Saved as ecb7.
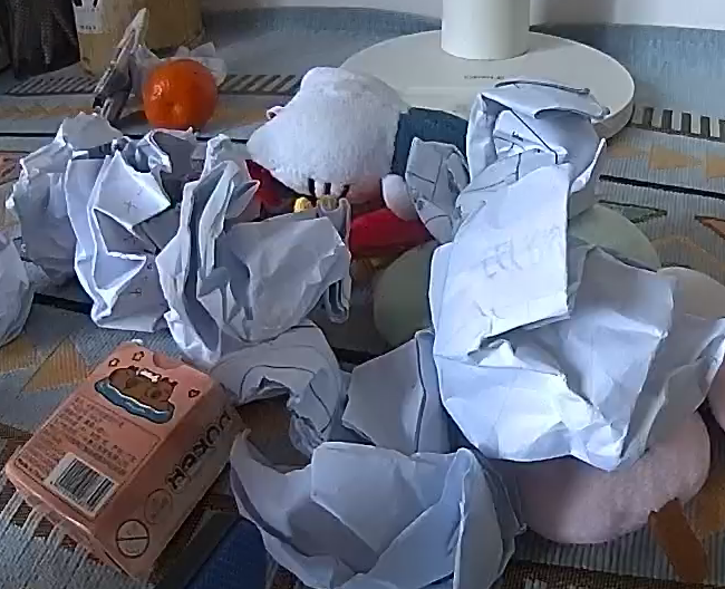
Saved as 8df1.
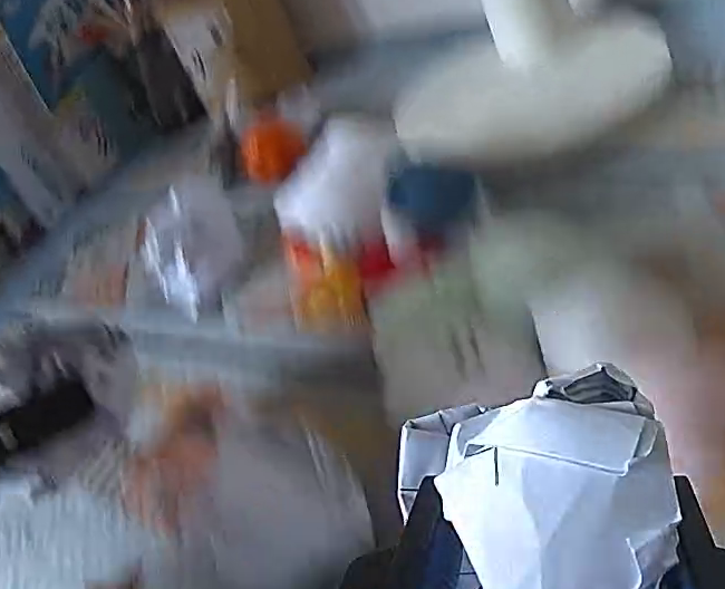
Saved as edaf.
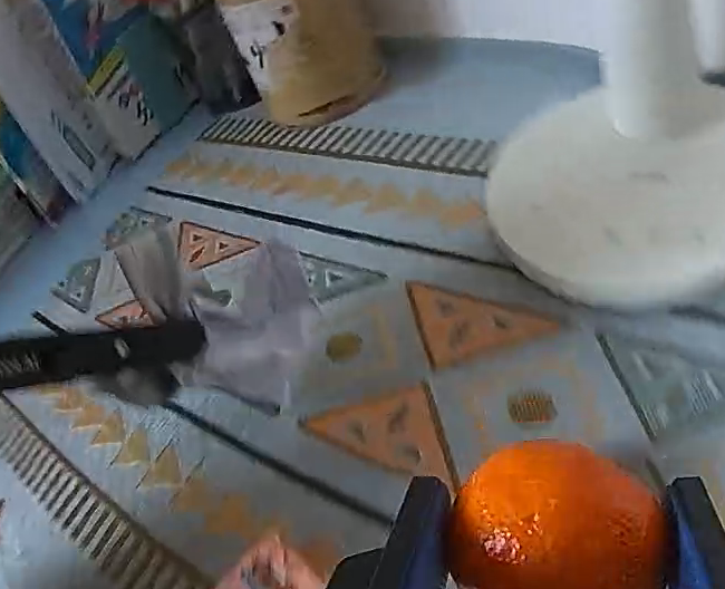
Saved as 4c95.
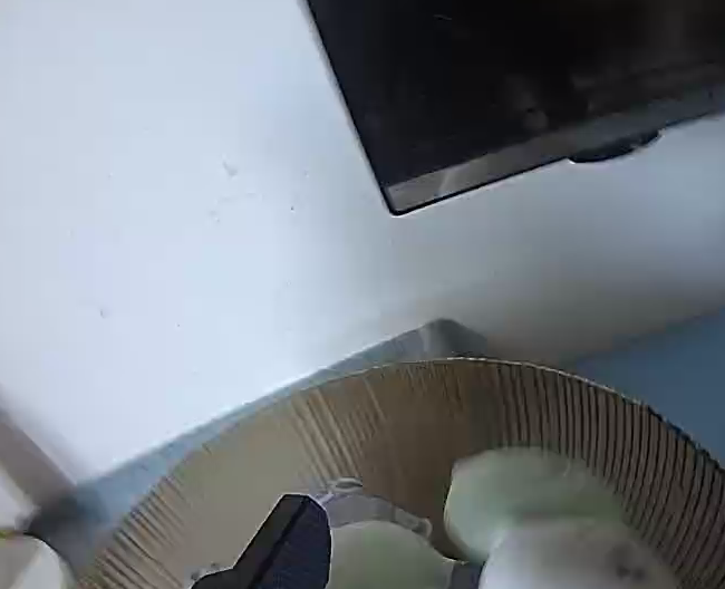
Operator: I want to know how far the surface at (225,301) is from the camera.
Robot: Approximately 26.3 cm.
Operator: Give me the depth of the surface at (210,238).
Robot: Approximately 24.6 cm.
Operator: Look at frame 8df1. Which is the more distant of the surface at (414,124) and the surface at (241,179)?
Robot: The surface at (241,179).
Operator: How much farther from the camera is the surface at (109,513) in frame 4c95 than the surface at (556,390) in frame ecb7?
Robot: 22.3 cm.
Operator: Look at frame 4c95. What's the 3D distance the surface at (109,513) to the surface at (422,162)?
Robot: Approximately 29.2 cm.
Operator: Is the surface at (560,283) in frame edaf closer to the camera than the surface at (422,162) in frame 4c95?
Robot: No.
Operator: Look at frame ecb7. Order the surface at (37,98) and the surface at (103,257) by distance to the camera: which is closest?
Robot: The surface at (103,257).
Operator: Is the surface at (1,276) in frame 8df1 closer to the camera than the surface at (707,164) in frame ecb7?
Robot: No.
